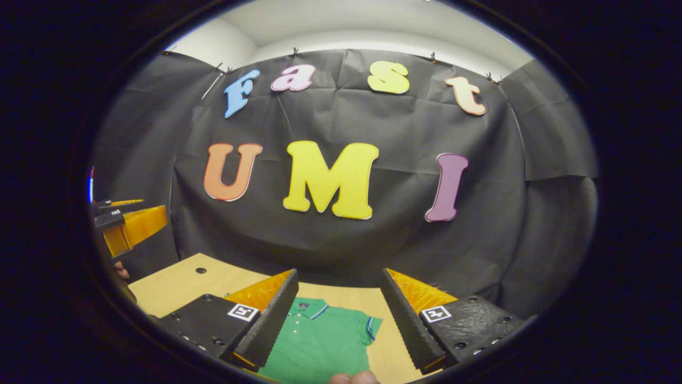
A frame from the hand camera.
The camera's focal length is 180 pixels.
pixel column 188, row 228 distance to camera (inches): 26.2
camera depth of the tabletop at column 201, row 270 (inches): 20.7
pixel column 476, row 164 depth (inches): 20.8
line length pixel column 476, row 164 to the tabletop at column 201, row 270 (inches): 49.4
pixel column 290, row 113 range from camera (inches): 24.2
depth reading for pixel column 285, row 247 (inches): 25.4
d(pixel column 337, row 261, pixel column 285, row 247) (inches): 8.3
